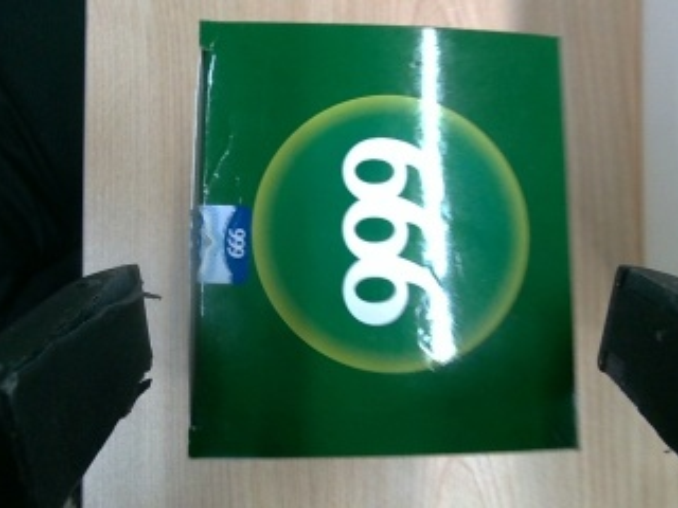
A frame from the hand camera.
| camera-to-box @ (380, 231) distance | 3 inches |
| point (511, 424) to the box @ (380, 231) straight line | 2 inches |
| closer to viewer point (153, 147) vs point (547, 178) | point (547, 178) |
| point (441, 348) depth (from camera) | 3 inches |
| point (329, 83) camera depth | 4 inches |
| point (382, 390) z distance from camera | 3 inches |
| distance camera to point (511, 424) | 3 inches |
